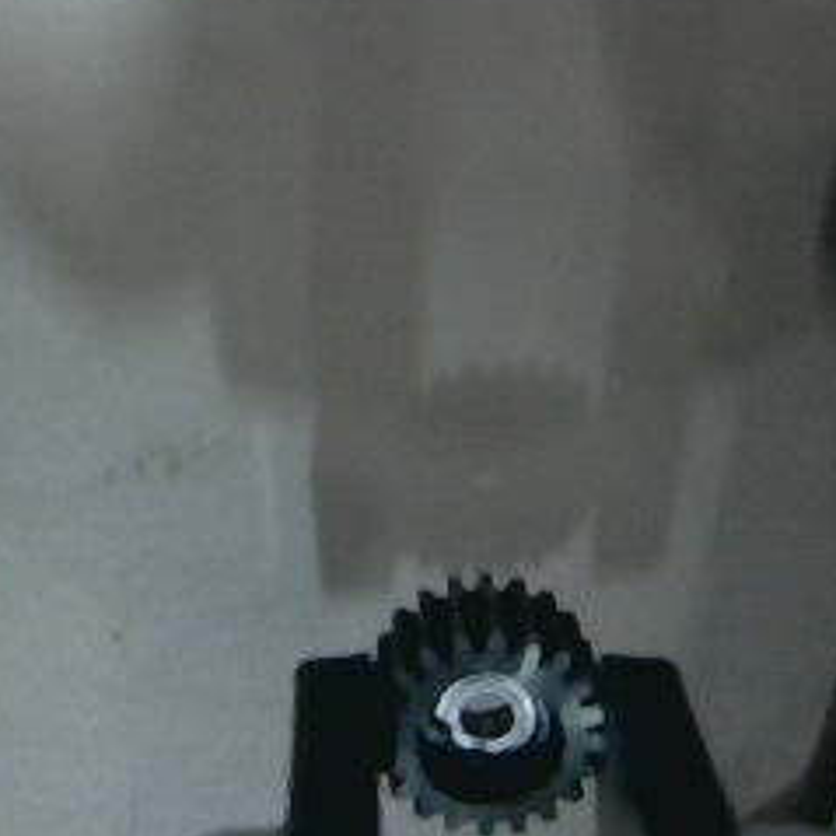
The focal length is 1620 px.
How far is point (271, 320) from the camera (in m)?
0.15
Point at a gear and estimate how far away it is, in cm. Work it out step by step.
Pixel: (501, 722)
Endpoints: (479, 579), (506, 822)
Span in the image = √((506 − 479)² + (822 − 579)²) = 244 px
Real span ≈ 2.2 cm
Distance = focal length × real span / span in the image = 1620 × 2.2 / 244 = 14.6 cm
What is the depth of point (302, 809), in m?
0.13
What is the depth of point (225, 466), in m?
0.16
